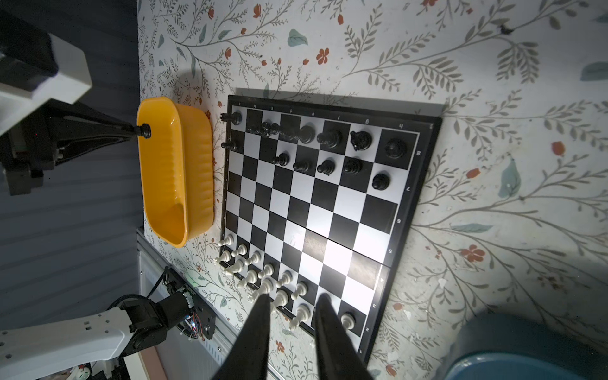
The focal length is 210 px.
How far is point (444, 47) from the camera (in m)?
0.185
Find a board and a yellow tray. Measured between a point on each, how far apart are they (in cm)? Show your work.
Board: at (324, 226), depth ≈ 26.1 cm
Yellow tray: at (165, 198), depth ≈ 47.4 cm
Gap in the image plane ≈ 32.2 cm
Depth gap = 47.4 - 26.1 = 21.3 cm
Total distance = sqrt(gap in the image plane^2 + depth gap^2) = sqrt(32.2^2 + 21.3^2) = 38.6 cm
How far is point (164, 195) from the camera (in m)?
0.472
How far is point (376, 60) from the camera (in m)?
0.217
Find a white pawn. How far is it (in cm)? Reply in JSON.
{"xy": [302, 313], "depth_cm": 28.8}
